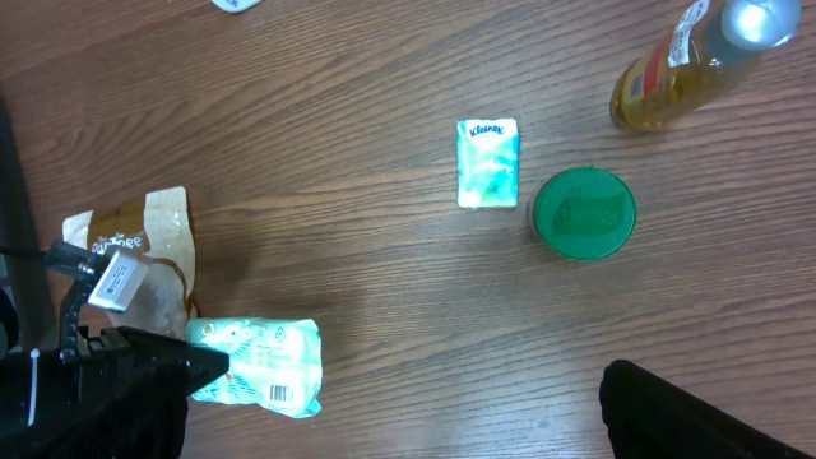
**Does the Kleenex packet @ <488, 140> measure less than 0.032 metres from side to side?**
No

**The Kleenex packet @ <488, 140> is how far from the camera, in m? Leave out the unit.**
0.35

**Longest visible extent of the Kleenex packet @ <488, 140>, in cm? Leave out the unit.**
7

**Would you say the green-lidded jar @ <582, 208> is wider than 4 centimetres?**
Yes

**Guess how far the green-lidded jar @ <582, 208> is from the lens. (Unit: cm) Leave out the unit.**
28

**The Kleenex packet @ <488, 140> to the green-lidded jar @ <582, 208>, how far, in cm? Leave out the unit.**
10

